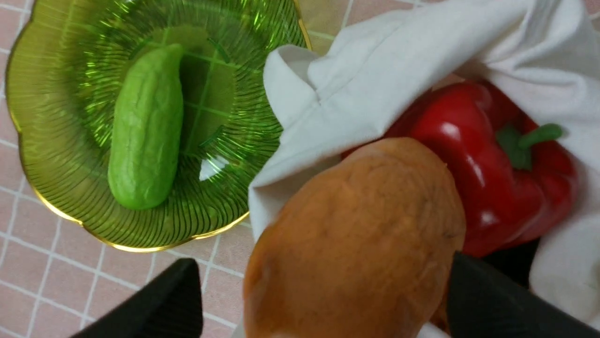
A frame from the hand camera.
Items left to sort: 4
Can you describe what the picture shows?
A gripper's dark fingers are on either side of an orange-brown potato-like item, next to a red bell pepper in white cloth and a green glass dish holding a green vegetable, all on a pink tiled surface.
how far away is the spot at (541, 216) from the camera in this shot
Roughly 18.3cm.
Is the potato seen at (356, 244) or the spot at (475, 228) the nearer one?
The potato seen at (356, 244).
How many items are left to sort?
4 items
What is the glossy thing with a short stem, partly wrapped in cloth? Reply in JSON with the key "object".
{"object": "bell pepper"}
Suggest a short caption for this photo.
Vegetables on a tiled surface
